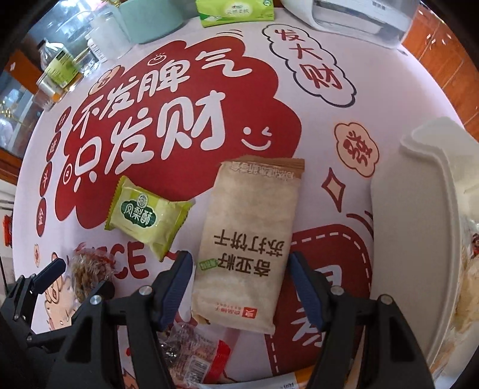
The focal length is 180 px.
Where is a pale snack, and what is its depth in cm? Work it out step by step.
Position in the image: (242, 259)
Endpoints: (203, 232), (289, 247)
Span in the image = sqrt((289 - 203)^2 + (247 - 232)^2) = 87 px
True span ≈ 5.7 cm
Distance = focal length * true span / span in the image = 180 * 5.7 / 87 = 11.8 cm
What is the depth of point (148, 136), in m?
0.154
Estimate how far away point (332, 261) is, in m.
0.117
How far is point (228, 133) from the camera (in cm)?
14.5
